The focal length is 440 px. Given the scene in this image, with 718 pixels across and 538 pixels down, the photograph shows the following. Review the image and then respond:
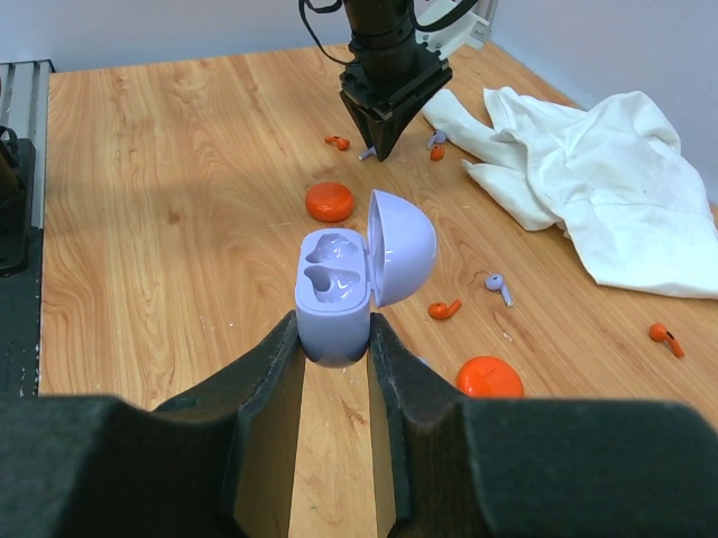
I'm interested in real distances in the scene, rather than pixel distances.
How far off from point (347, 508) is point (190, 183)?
0.353 m

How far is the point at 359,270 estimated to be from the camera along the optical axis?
123 millimetres

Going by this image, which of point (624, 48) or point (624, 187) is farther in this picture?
point (624, 48)

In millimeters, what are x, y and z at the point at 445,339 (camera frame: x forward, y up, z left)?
(363, -61, -75)

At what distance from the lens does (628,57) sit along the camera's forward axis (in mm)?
594

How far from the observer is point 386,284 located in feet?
0.359

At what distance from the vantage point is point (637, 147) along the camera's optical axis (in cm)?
47.6

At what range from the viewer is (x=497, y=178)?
469 millimetres

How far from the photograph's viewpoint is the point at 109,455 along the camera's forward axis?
0.111 feet

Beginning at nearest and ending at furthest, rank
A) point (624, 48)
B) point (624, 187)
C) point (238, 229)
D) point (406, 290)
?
point (406, 290)
point (238, 229)
point (624, 187)
point (624, 48)

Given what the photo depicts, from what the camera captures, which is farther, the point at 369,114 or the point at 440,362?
the point at 369,114

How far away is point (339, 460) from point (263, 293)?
0.505 feet

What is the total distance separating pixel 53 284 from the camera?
1.204 feet

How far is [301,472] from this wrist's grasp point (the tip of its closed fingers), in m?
0.181

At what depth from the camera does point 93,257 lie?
1.275ft

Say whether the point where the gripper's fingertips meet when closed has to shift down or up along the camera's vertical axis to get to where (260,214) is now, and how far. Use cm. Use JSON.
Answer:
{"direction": "up", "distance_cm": 7.2}

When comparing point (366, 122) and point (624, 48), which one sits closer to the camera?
point (366, 122)

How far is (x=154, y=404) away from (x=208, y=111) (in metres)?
0.395

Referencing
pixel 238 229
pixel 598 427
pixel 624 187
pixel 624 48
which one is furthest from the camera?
pixel 624 48

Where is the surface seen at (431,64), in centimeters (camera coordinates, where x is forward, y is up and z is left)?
(42.6, 19.8, -7.4)

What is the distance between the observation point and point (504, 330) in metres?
0.373

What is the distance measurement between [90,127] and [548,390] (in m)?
0.567

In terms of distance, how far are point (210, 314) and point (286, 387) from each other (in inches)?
10.99

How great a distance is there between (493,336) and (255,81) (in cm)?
48.8

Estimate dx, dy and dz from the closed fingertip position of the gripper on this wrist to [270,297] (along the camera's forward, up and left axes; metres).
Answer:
(0.226, -0.008, 0.066)

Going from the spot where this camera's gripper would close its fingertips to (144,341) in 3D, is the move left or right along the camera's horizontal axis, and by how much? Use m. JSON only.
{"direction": "left", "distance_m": 0.159}

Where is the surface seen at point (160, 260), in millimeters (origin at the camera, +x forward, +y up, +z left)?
(393, 5, 176)
